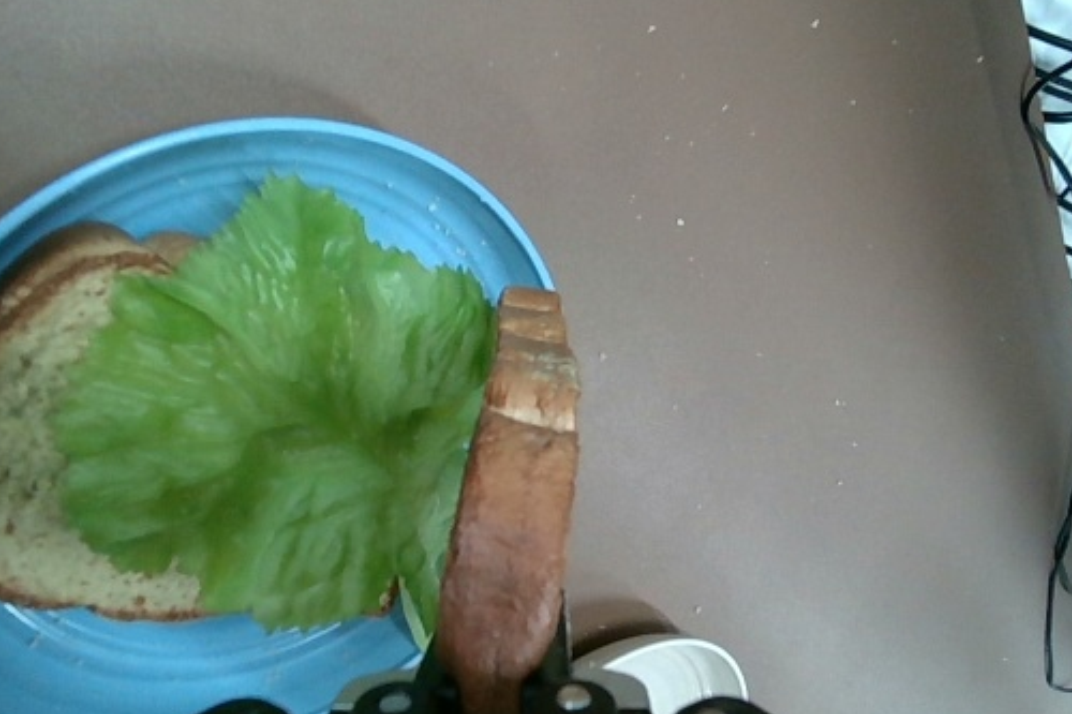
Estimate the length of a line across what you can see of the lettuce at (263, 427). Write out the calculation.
Actual size ≈ 11.7 cm
Edges: (223, 612), (315, 191)
Apparent size = √((315 − 223)² + (612 − 191)²) = 431 px
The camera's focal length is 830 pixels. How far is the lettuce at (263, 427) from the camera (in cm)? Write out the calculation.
Distance from the camera = focal length × actual size ÷ apparent size = 830 × 11.7 ÷ 431 = 22.5 cm
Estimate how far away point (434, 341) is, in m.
0.238
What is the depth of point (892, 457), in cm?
51.0
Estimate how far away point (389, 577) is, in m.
0.238
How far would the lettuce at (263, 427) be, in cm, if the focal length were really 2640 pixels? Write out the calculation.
Distance from the camera = focal length × actual size ÷ apparent size = 2640 × 11.7 ÷ 431 = 71.7 cm
